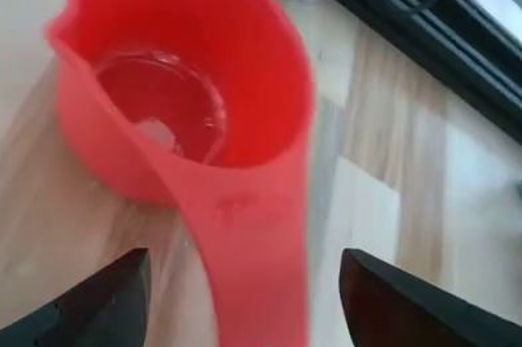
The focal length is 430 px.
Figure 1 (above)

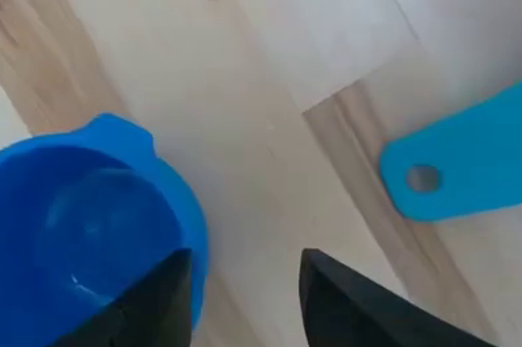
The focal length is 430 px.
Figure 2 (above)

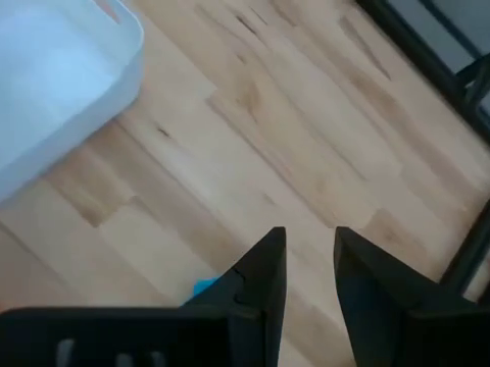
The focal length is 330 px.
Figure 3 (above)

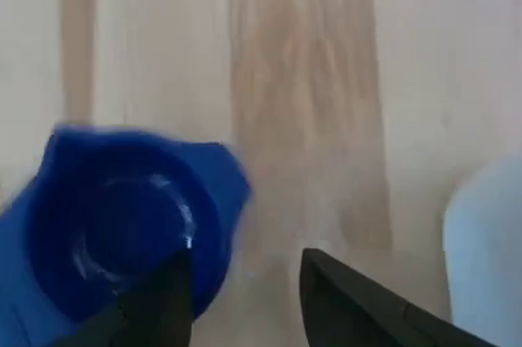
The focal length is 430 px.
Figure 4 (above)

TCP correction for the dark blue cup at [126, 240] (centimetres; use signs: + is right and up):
-3.2, +0.5
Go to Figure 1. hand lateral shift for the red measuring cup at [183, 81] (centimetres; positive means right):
-1.9
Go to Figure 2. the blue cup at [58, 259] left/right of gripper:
left
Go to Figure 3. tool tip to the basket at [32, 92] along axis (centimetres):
20.8
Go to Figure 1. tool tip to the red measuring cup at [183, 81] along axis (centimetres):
7.2
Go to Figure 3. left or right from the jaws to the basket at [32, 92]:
left
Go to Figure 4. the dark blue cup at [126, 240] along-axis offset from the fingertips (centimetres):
0.6
